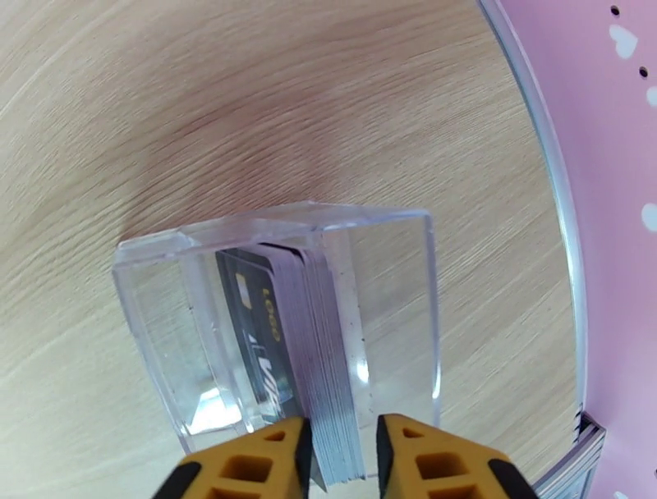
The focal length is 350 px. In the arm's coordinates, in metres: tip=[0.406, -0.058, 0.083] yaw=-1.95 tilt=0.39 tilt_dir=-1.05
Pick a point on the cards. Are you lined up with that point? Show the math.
Cards: pixel (263, 329)
Spot straight below the gripper: (346, 426)
Error right in the picture ~ -0.021 m
Error up in the picture ~ 0.025 m
Picture right, in the arm's axes = (cos(yaw), sin(yaw)) = (cos(-1.95), sin(-1.95)) = (-0.370, -0.929)
Picture up, in the arm's axes = (-sin(yaw), cos(yaw)) = (0.929, -0.370)
Move = error right * picture right + error up * picture up = -0.021 * (-0.370, -0.929) + 0.025 * (0.929, -0.370) = (0.031, 0.010) m
Target = tip + move = (0.406, -0.058) + (0.031, 0.010) = (0.437, -0.048) m
Distance to move = sqrt(0.031**2 + 0.010**2) = 0.033 m
Lined up (within 0.02 m)? 0.033 >= 0.02, so no
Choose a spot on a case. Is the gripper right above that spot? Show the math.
Case: pixel (393, 287)
Spot straight below the gripper: (346, 426)
Error right in the picture ~ 0.044 m
Error up in the picture ~ 0.019 m
Picture right, in the arm's axes = (cos(yaw), sin(yaw)) = (cos(-1.95), sin(-1.95)) = (-0.370, -0.929)
Picture up, in the arm's axes = (-sin(yaw), cos(yaw)) = (0.929, -0.370)
Move = error right * picture right + error up * picture up = 0.044 * (-0.370, -0.929) + 0.019 * (0.929, -0.370) = (0.001, -0.048) m
Target = tip + move = (0.406, -0.058) + (0.001, -0.048) = (0.407, -0.106) m
Distance to move = sqrt(0.001**2 + (-0.048)**2) = 0.048 m
Lined up (within 0.02 m)? 0.048 >= 0.02, so no
